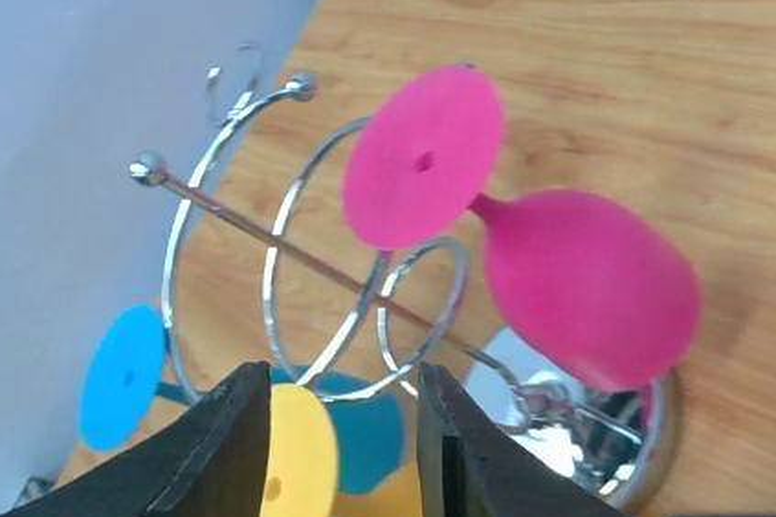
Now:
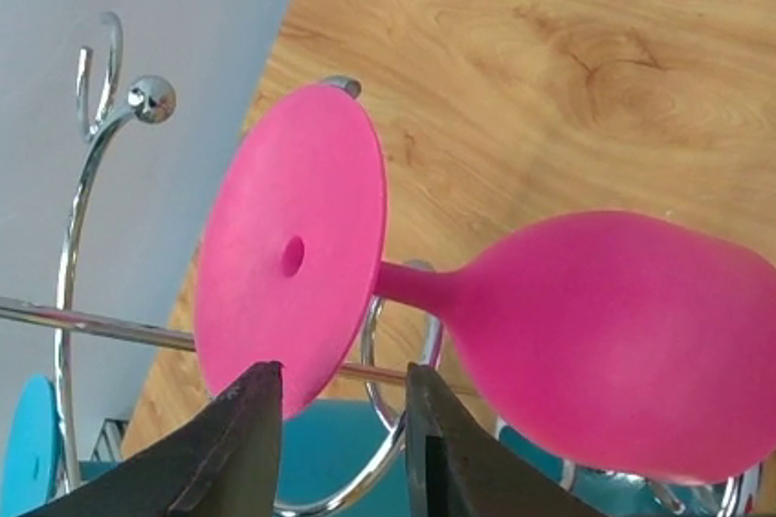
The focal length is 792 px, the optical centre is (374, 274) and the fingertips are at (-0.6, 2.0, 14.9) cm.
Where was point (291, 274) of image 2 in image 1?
[423, 171]
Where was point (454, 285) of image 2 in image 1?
[505, 210]
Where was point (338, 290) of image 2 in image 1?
[454, 188]
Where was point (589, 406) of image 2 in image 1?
[574, 323]
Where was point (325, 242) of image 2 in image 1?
[448, 158]
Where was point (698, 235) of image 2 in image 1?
[641, 223]
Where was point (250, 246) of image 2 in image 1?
[393, 154]
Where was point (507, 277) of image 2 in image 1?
[530, 213]
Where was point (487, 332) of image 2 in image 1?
[517, 248]
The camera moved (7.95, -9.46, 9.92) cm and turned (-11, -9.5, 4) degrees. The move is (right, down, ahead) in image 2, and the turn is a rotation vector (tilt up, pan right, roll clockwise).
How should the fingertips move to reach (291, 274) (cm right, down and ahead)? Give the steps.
In image 1: (423, 171)
Lens distortion: small
Corrected for the turn = (423, 171) rotated by (11, 9.5, -4) degrees = (550, -3)
Disparity in y = -3 - 274 = -277 px
Pixels from centre = -3 - 274 = -277 px
Depth = (focal length · move down - pixels from centre · move ahead) / disparity = (792 · (-9.46) - (-277) · 9.92) / (-277) = (-7492.32 - (-2747.84)) / (-277) = -4744.48 / (-277) = 17.1 cm
Right of the camera = (x - centre x) · depth / focal length = (291 - 374) · 17.1 / 792 = -1.8 cm
Down from the camera = (y - centre y) · depth / focal length = (274 - 274) · 17.1 / 792 = 0.0 cm
From the fingertips = (right, down, depth) - fingertips = (-1.8, 0.0, 17.1) - (-0.6, 2.0, 14.9) = (-1.2, -2.0, 2.2) cm
Would the fingertips close on that exact spot? no
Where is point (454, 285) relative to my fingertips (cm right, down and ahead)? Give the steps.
In image 1: (505, 210)
Lens distortion: small
Corrected for the turn = (505, 210) rotated by (11, 9.5, -4) degrees = (642, 31)
Disparity in y = 31 - 285 = -254 px
Pixels from centre = 31 - 274 = -243 px
Depth = (focal length · move down - pixels from centre · move ahead) / disparity = (792 · (-9.46) - (-243) · 9.92) / (-254) = (-7492.32 - (-2410.56)) / (-254) = -5081.76 / (-254) = 20.0 cm
Right of the camera = (x - centre x) · depth / focal length = (454 - 374) · 20.0 / 792 = 2.0 cm
Down from the camera = (y - centre y) · depth / focal length = (285 - 274) · 20.0 / 792 = 0.3 cm
From the fingertips = (right, down, depth) - fingertips = (2.0, 0.3, 20.0) - (-0.6, 2.0, 14.9) = (2.6, -1.7, 5.1) cm
Would the fingertips close on that exact spot? no
